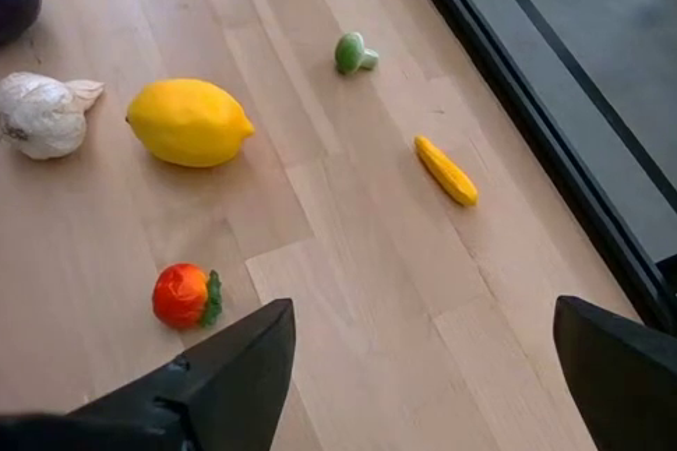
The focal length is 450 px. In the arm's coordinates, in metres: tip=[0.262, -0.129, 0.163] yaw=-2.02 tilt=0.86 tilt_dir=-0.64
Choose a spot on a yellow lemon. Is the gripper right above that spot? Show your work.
Yellow lemon: at (190, 124)
Spot straight below the gripper: (331, 410)
Error right in the picture: about -0.095 m
Error up in the picture: about 0.145 m
Picture right, in the arm's axes = (cos(yaw), sin(yaw)) = (cos(-2.02), sin(-2.02)) = (-0.434, -0.901)
Picture up, in the arm's axes = (-sin(yaw), cos(yaw)) = (0.901, -0.434)
Move = error right * picture right + error up * picture up = -0.095 * (-0.434, -0.901) + 0.145 * (0.901, -0.434) = (0.172, 0.023) m
Goal = tip + move = (0.262, -0.129) + (0.172, 0.023) = (0.434, -0.106) m
Distance to move = sqrt(0.172^2 + 0.023^2) = 0.174 m
Lined up (within 0.02 m)? 0.174 >= 0.02, so no
